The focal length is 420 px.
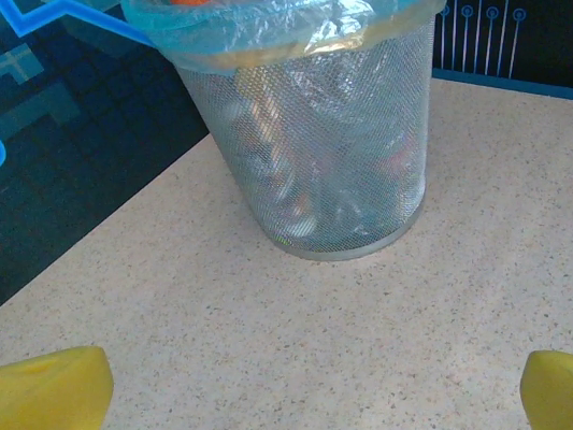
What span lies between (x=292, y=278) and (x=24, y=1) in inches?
16.62

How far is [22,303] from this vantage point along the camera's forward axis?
1.769 ft

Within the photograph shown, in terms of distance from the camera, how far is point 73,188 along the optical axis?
0.57 meters

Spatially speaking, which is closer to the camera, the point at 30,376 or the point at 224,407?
the point at 30,376

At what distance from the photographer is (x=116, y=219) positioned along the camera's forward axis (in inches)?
24.11

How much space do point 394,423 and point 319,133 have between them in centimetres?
24.2

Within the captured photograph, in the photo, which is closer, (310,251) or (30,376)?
(30,376)

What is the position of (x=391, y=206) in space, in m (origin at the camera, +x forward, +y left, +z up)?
(0.432, -0.110, 0.008)

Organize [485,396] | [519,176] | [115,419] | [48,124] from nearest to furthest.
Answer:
[485,396]
[115,419]
[519,176]
[48,124]

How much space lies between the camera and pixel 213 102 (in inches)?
12.83

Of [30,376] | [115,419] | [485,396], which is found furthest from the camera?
[115,419]

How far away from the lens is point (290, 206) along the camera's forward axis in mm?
400

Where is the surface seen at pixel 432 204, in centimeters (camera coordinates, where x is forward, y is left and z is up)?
(48.4, -17.2, 1.2)

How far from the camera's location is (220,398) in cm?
38.7

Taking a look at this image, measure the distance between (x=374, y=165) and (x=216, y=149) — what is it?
356 mm

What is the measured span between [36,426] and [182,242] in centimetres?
47.9

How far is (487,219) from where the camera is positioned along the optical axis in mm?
449

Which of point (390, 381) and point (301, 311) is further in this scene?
point (301, 311)

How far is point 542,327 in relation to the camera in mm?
354

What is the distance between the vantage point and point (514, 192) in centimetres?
46.4

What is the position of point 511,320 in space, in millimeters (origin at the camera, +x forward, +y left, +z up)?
(365, -203, -96)

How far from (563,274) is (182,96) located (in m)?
0.56

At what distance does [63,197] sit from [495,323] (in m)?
0.54
